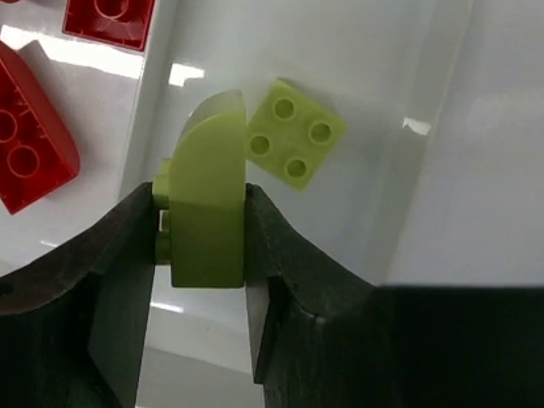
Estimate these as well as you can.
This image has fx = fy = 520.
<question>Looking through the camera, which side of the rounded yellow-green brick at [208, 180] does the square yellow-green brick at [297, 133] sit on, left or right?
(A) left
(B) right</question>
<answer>B</answer>
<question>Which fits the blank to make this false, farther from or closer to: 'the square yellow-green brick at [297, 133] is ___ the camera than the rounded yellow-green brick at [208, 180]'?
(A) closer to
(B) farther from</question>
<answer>A</answer>
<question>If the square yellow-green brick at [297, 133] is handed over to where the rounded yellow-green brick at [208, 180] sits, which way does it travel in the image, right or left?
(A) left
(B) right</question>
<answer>A</answer>
